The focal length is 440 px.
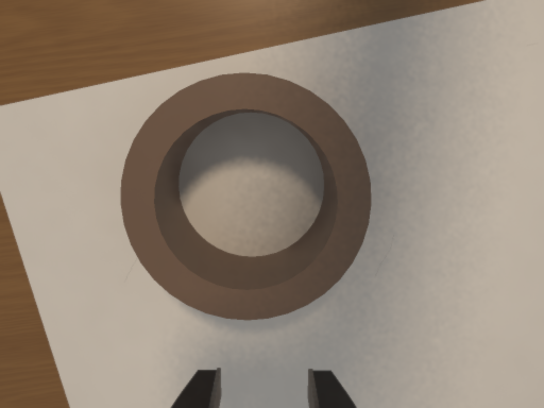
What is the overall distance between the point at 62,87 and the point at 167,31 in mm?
61

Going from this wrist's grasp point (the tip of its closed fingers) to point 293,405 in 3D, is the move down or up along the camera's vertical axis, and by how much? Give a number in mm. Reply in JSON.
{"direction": "down", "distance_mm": 74}

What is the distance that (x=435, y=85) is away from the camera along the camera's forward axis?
0.716 ft

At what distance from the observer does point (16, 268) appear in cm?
23.8

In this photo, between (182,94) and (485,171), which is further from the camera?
(485,171)

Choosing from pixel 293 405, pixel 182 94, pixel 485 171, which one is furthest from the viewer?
pixel 293 405

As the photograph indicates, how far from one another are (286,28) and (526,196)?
0.15 m

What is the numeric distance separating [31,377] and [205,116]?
191mm

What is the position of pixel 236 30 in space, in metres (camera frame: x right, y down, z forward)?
(-0.018, -0.086, 0.216)

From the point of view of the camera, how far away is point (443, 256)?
23.4 cm

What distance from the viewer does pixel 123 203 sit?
180 millimetres

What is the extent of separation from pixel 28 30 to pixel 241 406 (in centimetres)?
23.0

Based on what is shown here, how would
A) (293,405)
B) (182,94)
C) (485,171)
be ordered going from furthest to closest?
1. (293,405)
2. (485,171)
3. (182,94)

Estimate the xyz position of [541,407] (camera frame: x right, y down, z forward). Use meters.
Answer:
(0.155, 0.117, 0.250)

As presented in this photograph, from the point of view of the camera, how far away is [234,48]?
218 millimetres

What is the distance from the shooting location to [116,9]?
0.21 m

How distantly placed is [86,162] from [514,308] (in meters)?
0.24

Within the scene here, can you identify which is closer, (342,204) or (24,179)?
(342,204)

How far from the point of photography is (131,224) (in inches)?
7.16

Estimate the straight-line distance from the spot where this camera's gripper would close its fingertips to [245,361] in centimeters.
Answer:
15.0

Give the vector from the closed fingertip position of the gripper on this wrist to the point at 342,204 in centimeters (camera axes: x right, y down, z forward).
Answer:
(3.1, -4.2, 7.7)

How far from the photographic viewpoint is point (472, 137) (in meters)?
0.22

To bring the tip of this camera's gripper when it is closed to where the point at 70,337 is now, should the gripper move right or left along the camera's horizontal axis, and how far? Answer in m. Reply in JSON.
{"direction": "left", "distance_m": 0.111}

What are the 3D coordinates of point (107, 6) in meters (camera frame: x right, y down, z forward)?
(-0.081, -0.097, 0.214)

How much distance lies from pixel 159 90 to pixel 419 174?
139 millimetres

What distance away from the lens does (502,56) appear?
21.6 cm
